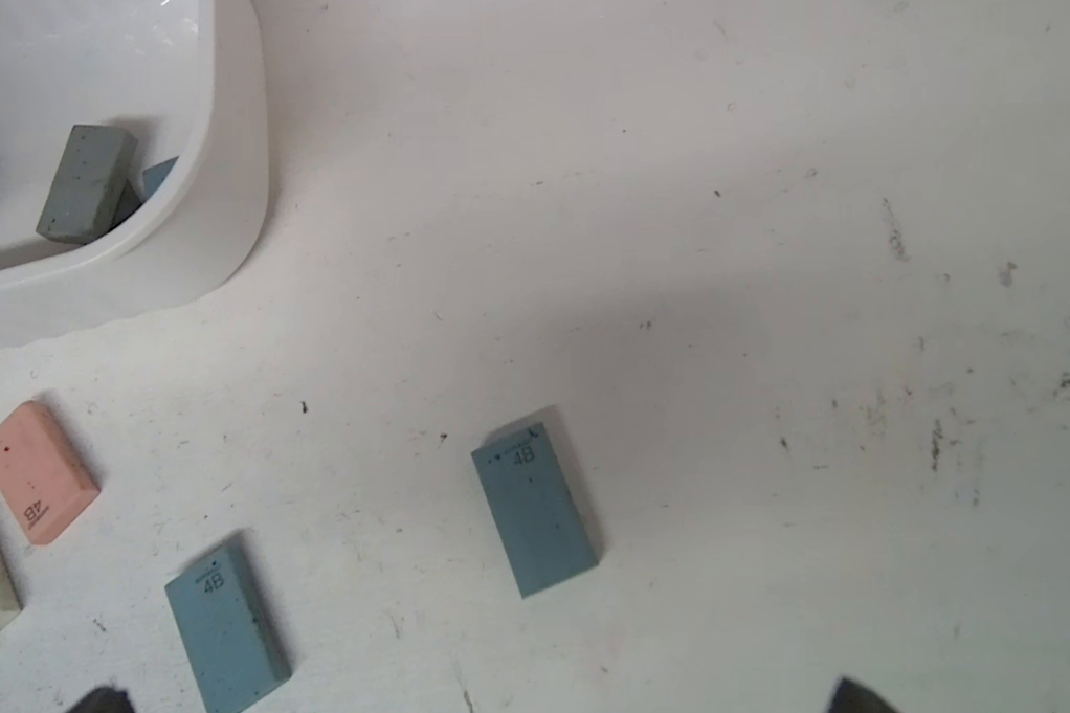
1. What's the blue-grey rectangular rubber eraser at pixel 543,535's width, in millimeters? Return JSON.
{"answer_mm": 24}
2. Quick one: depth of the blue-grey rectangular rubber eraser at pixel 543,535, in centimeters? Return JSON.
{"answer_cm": 21.3}
